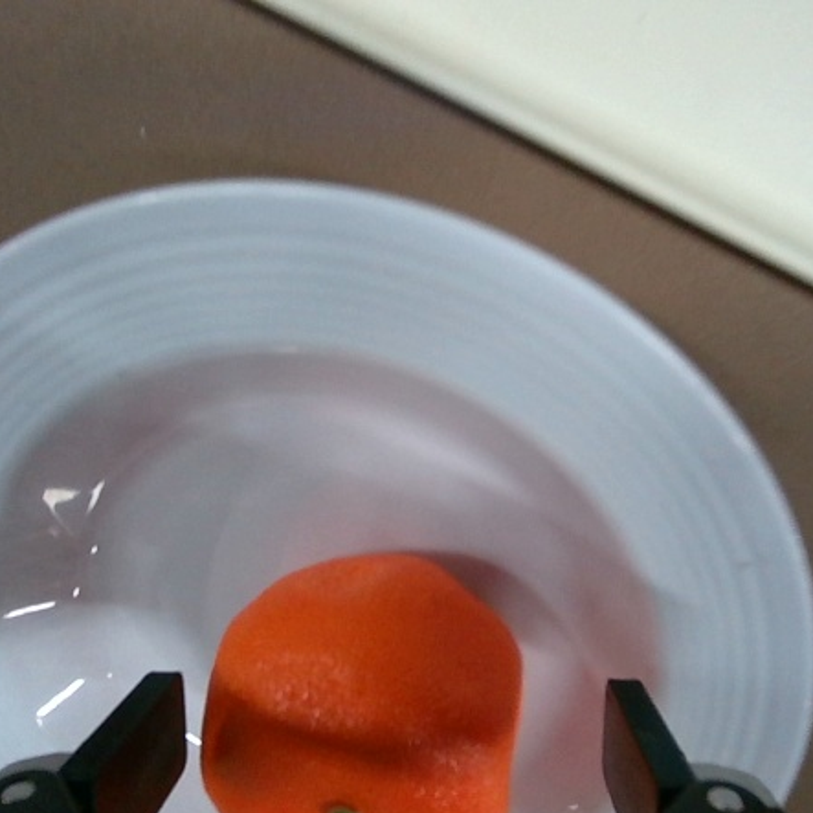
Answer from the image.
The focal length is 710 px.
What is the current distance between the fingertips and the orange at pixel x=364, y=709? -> It measures 3.7cm.
